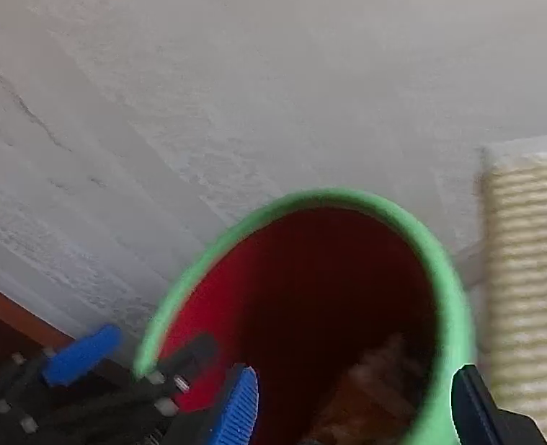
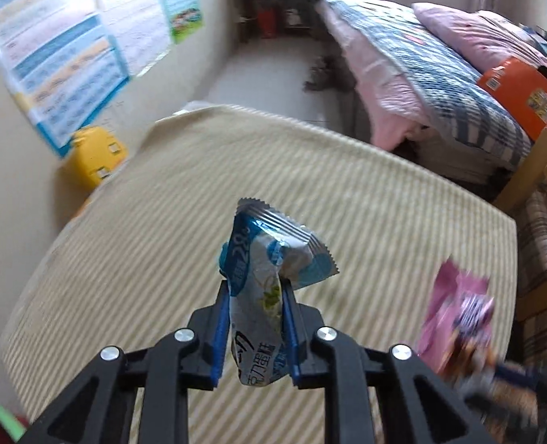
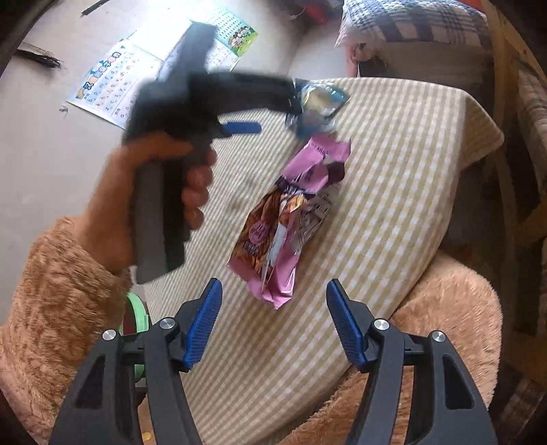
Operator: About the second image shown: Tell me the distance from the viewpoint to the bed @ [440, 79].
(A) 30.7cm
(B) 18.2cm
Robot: (A)
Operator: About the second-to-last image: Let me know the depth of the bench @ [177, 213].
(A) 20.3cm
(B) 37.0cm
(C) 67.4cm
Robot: (A)
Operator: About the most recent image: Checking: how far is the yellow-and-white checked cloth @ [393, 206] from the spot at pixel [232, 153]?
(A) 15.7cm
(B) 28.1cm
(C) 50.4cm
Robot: (B)
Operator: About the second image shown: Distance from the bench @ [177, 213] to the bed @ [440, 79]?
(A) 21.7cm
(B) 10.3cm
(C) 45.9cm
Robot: (C)
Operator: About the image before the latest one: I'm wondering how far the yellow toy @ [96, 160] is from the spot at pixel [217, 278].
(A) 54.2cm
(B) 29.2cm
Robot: (A)
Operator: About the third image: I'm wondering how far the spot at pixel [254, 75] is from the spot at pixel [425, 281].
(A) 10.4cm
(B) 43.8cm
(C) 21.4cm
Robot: (C)
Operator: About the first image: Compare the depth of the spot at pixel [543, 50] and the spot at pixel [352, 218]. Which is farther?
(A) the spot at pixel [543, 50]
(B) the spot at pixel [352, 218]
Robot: (A)
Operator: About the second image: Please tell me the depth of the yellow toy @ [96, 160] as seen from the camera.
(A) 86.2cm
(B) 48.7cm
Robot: (B)
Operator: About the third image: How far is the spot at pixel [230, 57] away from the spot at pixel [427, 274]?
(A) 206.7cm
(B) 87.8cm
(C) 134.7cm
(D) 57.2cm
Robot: (C)
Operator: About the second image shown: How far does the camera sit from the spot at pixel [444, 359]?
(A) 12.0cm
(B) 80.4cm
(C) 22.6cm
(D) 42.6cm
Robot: (A)
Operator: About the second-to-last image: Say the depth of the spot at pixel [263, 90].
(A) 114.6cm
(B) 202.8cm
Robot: (A)
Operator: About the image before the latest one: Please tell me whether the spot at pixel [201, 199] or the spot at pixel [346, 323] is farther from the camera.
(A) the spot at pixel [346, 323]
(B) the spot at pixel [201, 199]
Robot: (B)
